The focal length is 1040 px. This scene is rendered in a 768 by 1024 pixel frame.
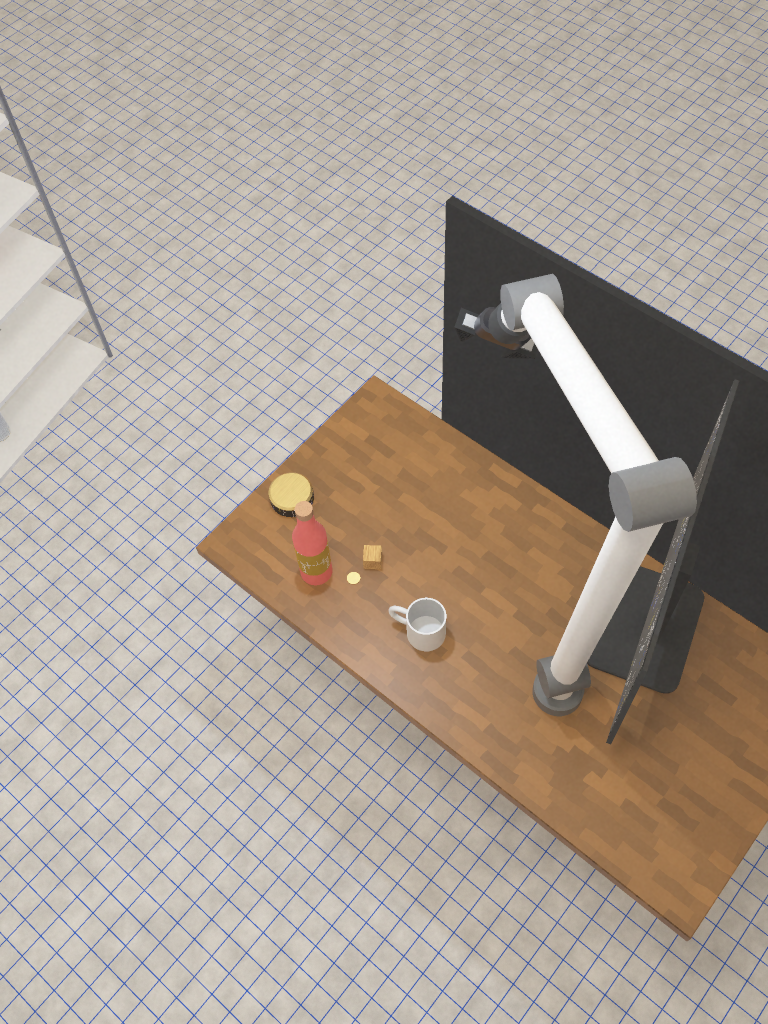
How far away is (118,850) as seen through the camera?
94.79 inches

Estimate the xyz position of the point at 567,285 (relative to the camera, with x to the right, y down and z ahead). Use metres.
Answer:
(0.342, -0.423, 1.937)

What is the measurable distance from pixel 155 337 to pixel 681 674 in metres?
2.003

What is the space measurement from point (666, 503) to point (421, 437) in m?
1.028

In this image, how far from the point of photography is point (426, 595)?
1901 millimetres

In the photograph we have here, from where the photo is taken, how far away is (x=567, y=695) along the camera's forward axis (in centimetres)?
174.3

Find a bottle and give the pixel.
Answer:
(311, 546)

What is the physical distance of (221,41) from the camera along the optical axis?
3.866 meters

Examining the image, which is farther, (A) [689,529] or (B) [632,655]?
(B) [632,655]

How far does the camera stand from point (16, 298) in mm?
2678

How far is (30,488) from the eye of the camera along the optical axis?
9.557ft

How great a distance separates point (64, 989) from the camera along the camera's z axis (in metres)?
2.264

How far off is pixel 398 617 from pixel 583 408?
2.396 feet

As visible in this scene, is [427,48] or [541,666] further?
[427,48]

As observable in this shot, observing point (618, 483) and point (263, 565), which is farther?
point (263, 565)

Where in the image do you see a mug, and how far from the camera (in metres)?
(423,623), 1.869 metres

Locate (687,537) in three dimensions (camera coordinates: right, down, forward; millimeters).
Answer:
(434, 36, 1484)

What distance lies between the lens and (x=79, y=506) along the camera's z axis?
9.441 feet

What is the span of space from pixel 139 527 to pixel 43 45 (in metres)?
2.167
